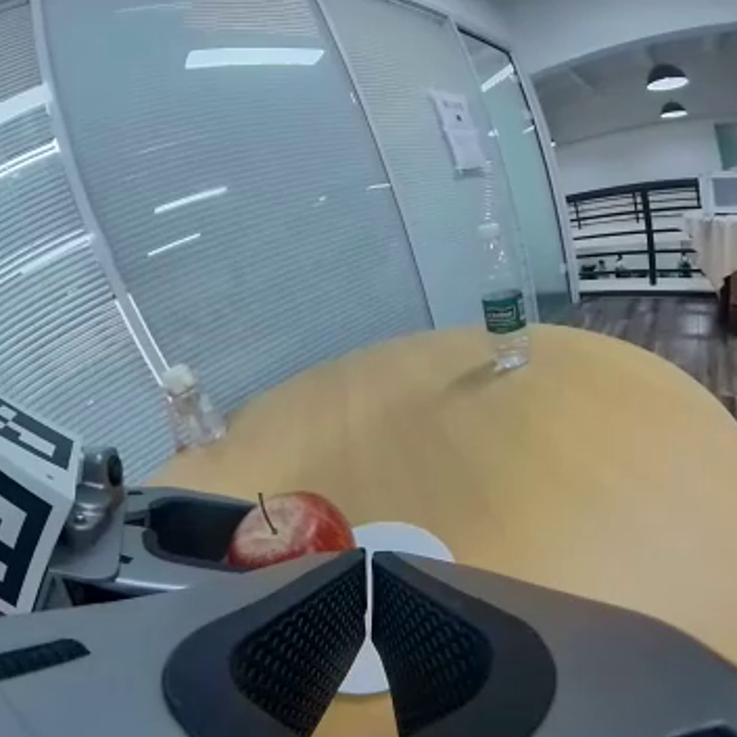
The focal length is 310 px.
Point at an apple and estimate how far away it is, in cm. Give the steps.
Pixel: (287, 527)
Opposite edges: (232, 537), (343, 515)
Apparent size = √((343 - 232)² + (537 - 515)²) = 113 px
Actual size ≈ 6.7 cm
Depth = focal length · actual size / apparent size = 310 · 6.7 / 113 = 18.4 cm
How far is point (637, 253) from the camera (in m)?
2.136
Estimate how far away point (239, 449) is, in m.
0.590
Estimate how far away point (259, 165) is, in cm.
84.3
